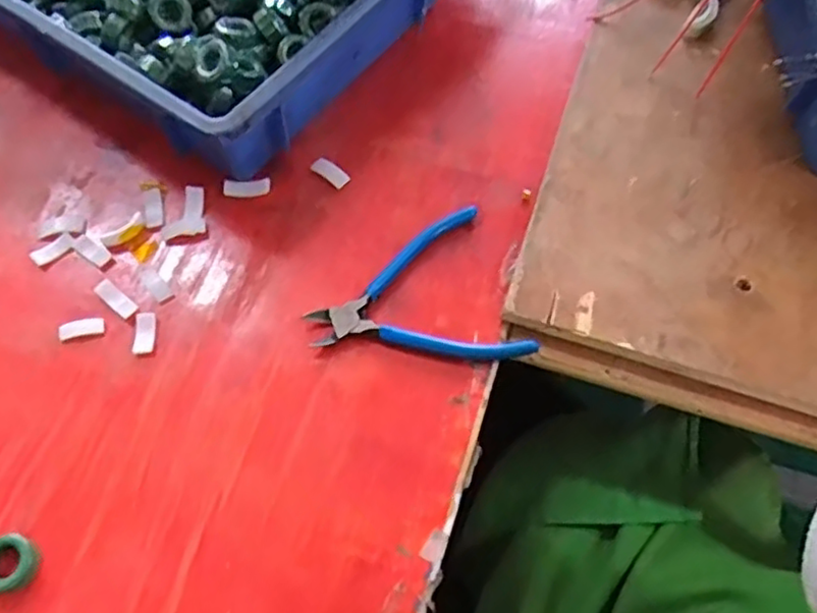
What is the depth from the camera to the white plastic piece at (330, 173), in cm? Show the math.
Edge pixels: (315, 160), (346, 184)
Real size across the line of sight ≈ 3.0 cm
Apparent size = sqrt((346 - 315)^2 + (184 - 160)^2) = 39 px
Focal length ≈ 670 px
Distance from the camera = focal length * real size / apparent size = 670 * 3.0 / 39 = 51.5 cm
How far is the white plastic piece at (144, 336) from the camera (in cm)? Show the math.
Edge pixels: (147, 312), (142, 355)
Real size across the line of sight ≈ 3.0 cm
Apparent size = sqrt((147 - 142)^2 + (355 - 312)^2) = 43 px
Distance from the camera = focal length * real size / apparent size = 670 * 3.0 / 43 = 46.7 cm
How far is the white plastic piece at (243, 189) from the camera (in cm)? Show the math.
Edge pixels: (222, 190), (270, 187)
Real size across the line of sight ≈ 3.7 cm
Apparent size = sqrt((270 - 222)^2 + (190 - 187)^2) = 48 px
Distance from the camera = focal length * real size / apparent size = 670 * 3.7 / 48 = 51.6 cm
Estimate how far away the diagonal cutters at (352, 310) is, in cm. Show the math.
Edge pixels: (312, 344), (539, 344)
Real size across the line of sight ≈ 15.5 cm
Apparent size = 539 - 312 = 227 px
Distance from the camera = focal length * real size / apparent size = 670 * 15.5 / 227 = 45.7 cm
